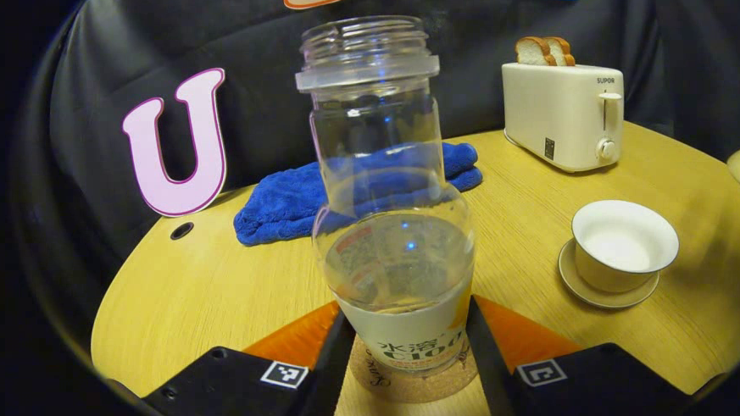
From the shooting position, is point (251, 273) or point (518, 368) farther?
point (251, 273)

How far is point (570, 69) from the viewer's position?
0.207m

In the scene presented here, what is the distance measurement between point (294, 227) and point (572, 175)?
0.355m

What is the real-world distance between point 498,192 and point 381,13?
13.83 inches

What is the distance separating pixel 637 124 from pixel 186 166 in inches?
42.59

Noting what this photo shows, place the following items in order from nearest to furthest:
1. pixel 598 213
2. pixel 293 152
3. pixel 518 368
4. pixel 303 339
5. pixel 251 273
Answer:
pixel 518 368 < pixel 303 339 < pixel 598 213 < pixel 251 273 < pixel 293 152

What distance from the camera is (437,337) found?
99 mm

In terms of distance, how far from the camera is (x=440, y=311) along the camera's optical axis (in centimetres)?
9.0

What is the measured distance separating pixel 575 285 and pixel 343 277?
0.158 m

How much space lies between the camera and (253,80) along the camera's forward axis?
1.225 feet

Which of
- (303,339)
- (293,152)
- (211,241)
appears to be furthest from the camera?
(293,152)

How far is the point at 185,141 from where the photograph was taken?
0.412 metres

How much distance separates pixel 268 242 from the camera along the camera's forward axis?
304mm

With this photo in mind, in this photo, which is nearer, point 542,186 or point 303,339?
point 303,339

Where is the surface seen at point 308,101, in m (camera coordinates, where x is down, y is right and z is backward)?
(-0.195, -0.106, -0.407)

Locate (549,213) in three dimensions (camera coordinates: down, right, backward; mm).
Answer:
(9, 180, -231)

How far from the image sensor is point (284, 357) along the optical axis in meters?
0.086

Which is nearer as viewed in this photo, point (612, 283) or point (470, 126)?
point (612, 283)

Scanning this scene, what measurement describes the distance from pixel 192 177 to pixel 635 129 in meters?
0.934

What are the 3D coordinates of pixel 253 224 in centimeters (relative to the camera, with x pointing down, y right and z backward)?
(2.4, -14.1, -30.4)

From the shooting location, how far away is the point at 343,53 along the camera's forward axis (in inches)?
2.30

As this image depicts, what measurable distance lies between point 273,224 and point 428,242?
0.260m

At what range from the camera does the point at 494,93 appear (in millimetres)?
425
